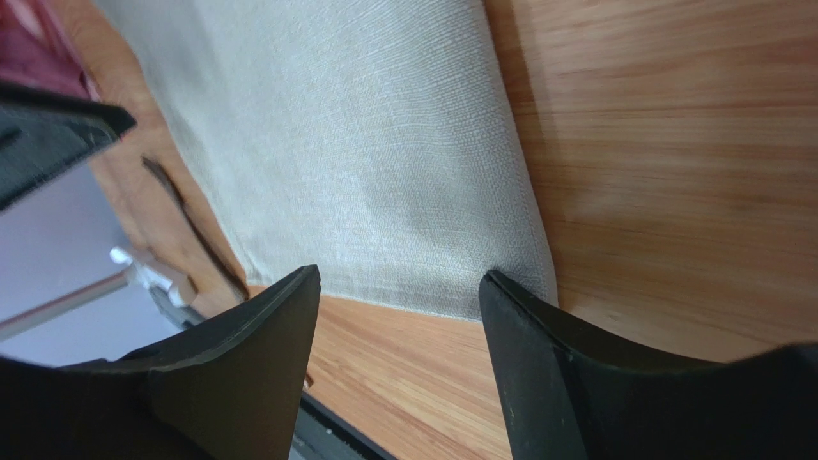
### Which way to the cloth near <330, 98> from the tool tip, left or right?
Left for the cloth near <330, 98>.

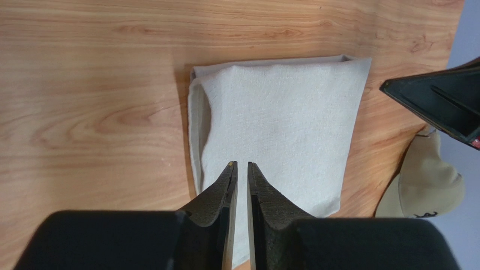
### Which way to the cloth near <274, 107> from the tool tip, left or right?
Right for the cloth near <274, 107>.

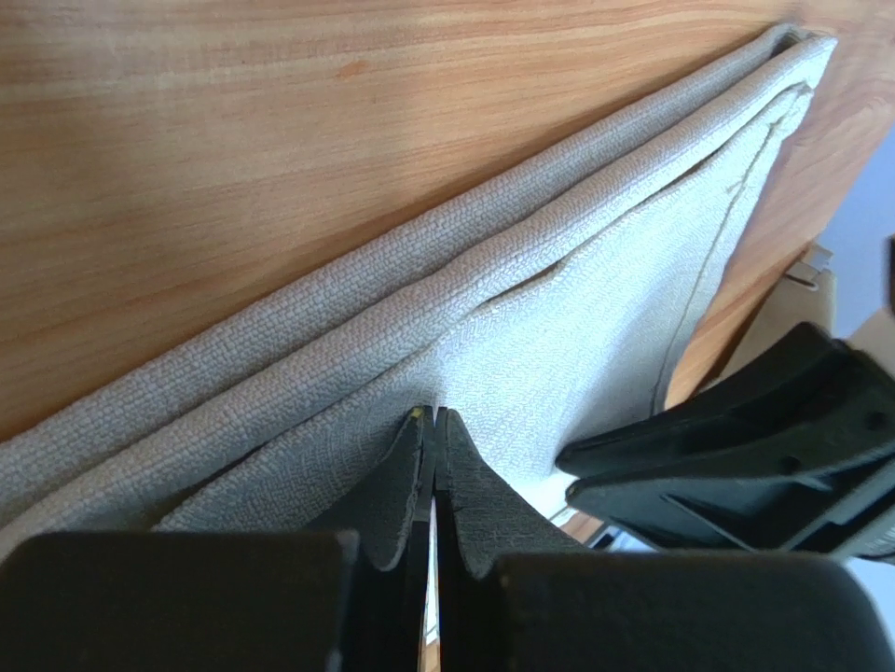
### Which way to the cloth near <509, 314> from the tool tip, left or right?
Right for the cloth near <509, 314>.

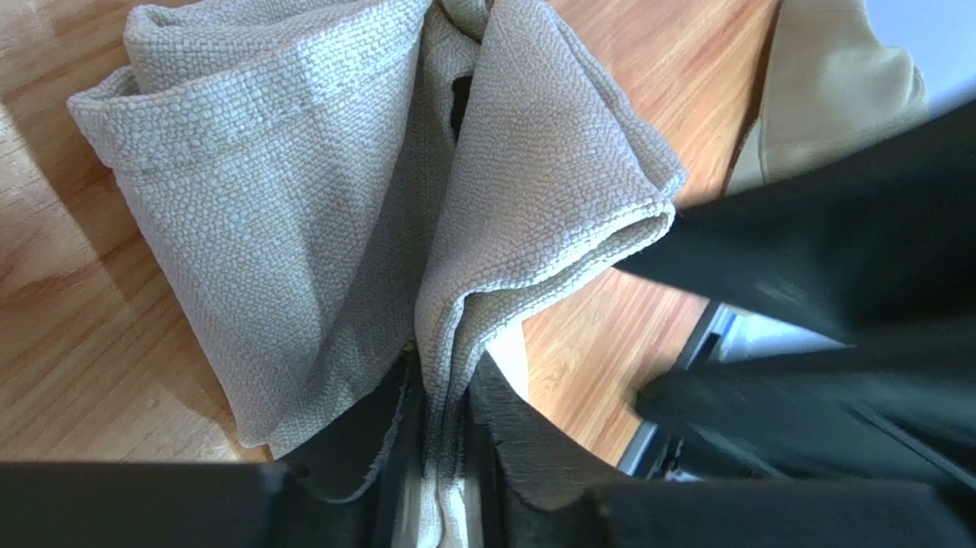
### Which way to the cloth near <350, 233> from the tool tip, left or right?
Left for the cloth near <350, 233>.

